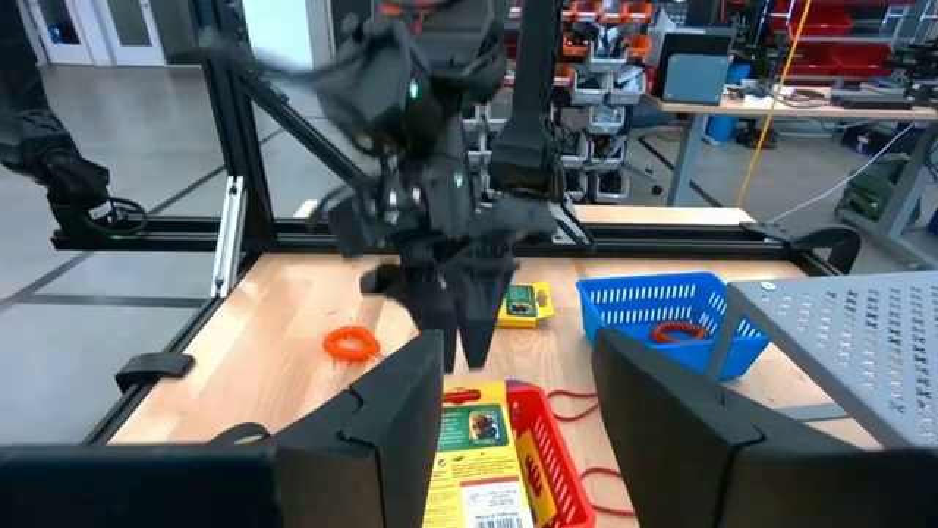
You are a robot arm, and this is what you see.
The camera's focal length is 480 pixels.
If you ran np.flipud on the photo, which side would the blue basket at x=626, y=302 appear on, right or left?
Right.

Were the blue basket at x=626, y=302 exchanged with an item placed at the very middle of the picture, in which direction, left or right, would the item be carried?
Right.

